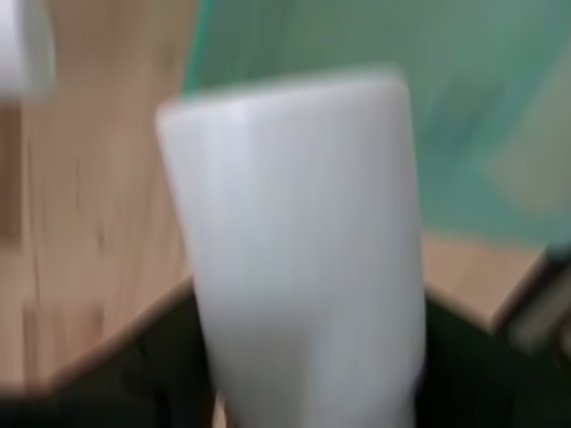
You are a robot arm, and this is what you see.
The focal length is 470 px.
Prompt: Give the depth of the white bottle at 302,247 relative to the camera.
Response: About 0.068 m from the camera.

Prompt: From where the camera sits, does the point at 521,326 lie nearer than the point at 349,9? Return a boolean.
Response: false

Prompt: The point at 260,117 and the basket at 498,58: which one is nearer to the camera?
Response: The point at 260,117 is closer to the camera.

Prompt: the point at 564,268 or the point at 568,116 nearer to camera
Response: The nearer one is the point at 568,116.

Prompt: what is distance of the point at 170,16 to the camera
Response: Maybe 0.181 m.

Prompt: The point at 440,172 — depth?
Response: Its depth is about 0.253 m.

